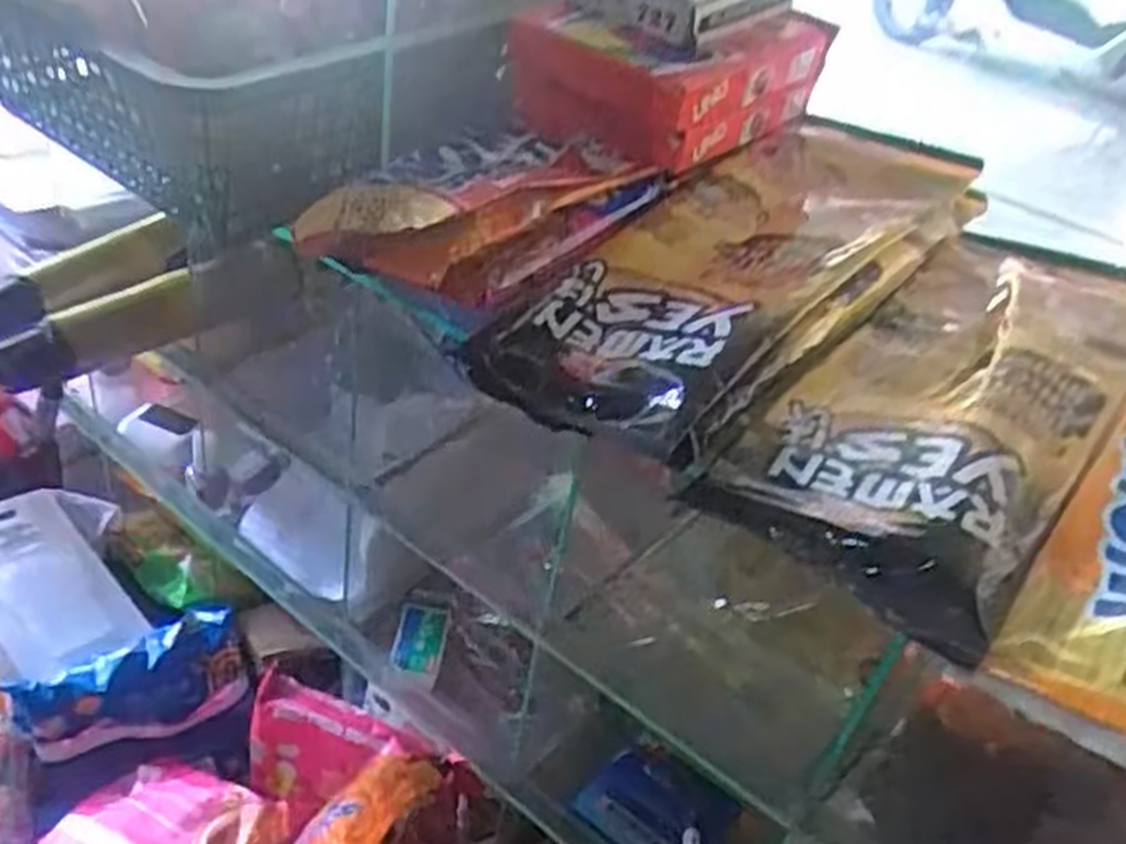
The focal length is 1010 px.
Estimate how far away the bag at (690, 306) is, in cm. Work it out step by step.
Edge pixels: (549, 426), (904, 141)
Actual size ≈ 18.9 cm
Apparent size = √((904 - 549)² + (426 - 141)²) = 455 px
Depth = focal length × actual size / apparent size = 1010 × 18.9 / 455 = 42.0 cm
